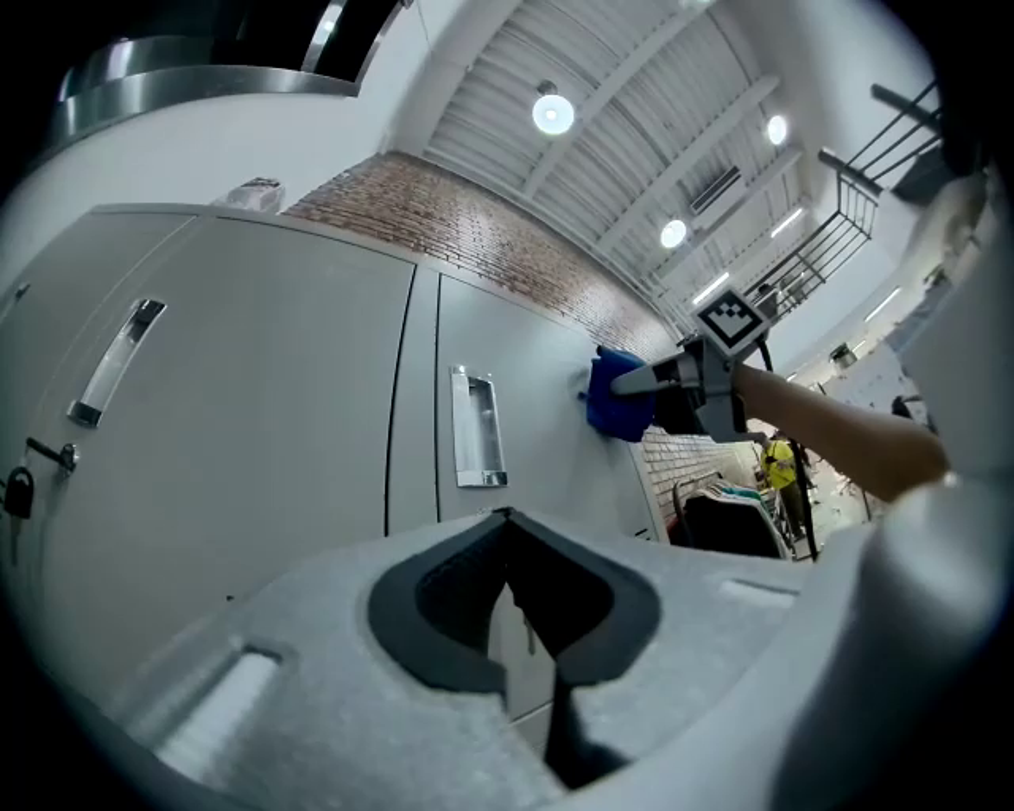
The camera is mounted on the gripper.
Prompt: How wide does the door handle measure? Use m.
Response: Approximately 0.038 metres.

